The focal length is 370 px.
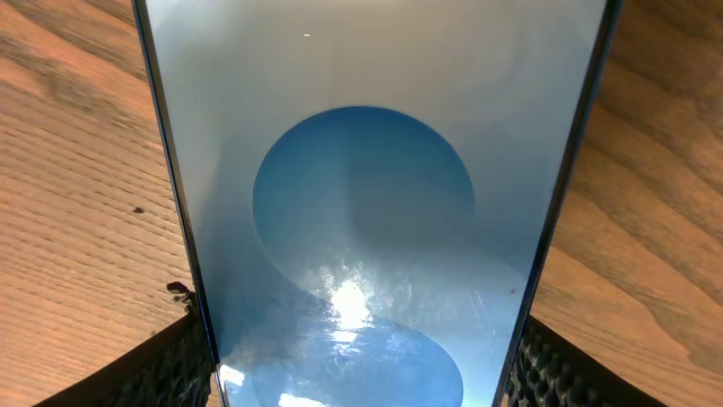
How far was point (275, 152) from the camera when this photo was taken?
0.239ft

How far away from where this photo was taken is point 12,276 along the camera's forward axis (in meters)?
0.120

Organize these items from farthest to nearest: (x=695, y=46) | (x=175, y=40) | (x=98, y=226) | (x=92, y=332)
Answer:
(x=92, y=332) > (x=98, y=226) > (x=695, y=46) > (x=175, y=40)

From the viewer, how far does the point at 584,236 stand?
0.364 ft

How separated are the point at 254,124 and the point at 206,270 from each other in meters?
0.037

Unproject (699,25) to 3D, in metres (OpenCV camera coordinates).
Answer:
(0.078, -0.042, 0.085)

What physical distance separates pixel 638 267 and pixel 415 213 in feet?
0.289

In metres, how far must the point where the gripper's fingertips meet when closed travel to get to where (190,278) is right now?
0.062

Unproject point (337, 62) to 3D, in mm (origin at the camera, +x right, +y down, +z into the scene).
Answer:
(-5, -25, 66)

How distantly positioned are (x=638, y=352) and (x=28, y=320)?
0.220 meters

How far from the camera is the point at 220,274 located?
0.084 metres

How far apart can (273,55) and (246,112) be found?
0.039ft

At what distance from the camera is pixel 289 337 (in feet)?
0.296

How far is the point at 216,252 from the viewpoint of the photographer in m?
0.082

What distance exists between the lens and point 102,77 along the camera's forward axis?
91mm

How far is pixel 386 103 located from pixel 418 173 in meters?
0.015

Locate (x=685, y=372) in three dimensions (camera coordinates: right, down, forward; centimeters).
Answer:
(12.2, 6.4, 13.8)

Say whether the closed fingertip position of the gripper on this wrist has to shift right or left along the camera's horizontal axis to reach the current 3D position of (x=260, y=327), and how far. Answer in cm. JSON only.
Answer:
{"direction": "left", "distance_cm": 2.4}

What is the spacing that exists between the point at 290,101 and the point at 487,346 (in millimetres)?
73

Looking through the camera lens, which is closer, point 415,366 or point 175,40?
point 175,40

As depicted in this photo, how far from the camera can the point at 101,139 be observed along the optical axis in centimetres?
9.8

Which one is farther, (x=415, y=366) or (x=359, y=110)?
(x=415, y=366)

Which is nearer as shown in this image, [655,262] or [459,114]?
[459,114]

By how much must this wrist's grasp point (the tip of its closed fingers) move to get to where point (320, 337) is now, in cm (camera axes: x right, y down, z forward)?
(-1.0, -0.1, -0.6)

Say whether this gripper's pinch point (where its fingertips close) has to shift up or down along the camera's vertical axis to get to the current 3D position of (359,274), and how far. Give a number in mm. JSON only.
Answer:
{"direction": "up", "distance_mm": 18}

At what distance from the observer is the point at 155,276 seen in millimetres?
119

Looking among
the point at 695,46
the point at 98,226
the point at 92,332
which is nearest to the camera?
the point at 695,46
